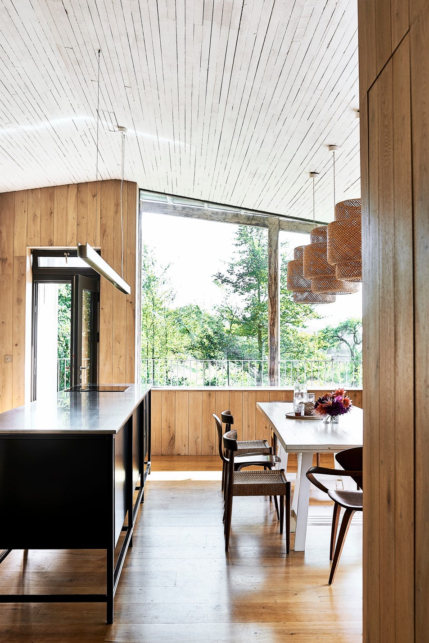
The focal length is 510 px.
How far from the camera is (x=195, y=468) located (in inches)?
222

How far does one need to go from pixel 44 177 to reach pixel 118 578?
4.44 m

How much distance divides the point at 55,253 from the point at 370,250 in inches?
210

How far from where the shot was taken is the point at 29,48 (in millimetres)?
3293

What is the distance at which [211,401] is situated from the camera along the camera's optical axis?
20.7 feet

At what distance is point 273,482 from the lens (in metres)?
3.38

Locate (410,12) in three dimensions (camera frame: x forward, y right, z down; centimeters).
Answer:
(120, 46, -72)

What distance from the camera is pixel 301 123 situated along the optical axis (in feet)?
12.8

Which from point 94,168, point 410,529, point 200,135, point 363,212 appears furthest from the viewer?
point 94,168

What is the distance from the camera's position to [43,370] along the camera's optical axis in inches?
248

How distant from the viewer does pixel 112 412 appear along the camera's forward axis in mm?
3234

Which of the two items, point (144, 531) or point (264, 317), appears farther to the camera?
point (264, 317)

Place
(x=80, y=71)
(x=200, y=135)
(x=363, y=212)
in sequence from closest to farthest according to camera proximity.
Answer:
(x=363, y=212) → (x=80, y=71) → (x=200, y=135)

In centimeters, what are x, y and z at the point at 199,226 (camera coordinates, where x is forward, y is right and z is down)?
(662, -19, -123)

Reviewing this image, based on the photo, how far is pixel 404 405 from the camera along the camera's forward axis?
1.23 metres

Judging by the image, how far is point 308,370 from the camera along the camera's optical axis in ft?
21.8

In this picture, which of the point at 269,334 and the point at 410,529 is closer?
the point at 410,529

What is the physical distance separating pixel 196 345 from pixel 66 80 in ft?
11.8

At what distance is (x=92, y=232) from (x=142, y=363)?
5.68 feet

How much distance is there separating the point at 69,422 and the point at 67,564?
3.38 ft

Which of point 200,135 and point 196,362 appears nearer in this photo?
point 200,135

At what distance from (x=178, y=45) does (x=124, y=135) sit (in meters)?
1.75

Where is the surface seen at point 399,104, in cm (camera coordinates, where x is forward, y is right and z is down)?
(127, 46, -54)
